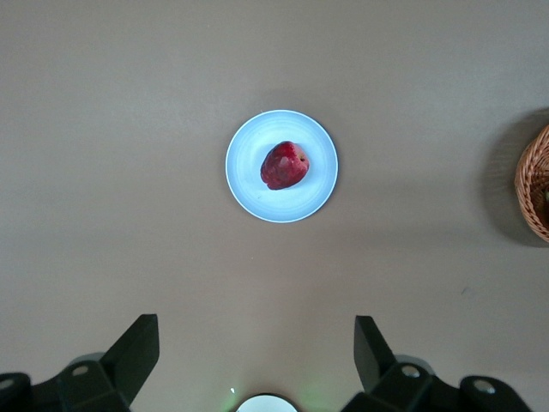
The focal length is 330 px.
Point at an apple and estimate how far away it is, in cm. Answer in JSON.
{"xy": [285, 165], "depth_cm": 53.5}
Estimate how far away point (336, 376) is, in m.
0.690
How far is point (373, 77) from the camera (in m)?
0.572
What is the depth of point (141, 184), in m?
0.638
